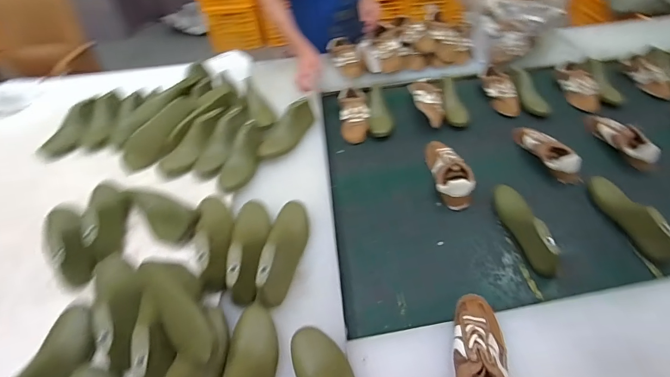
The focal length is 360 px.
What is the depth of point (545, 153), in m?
0.970
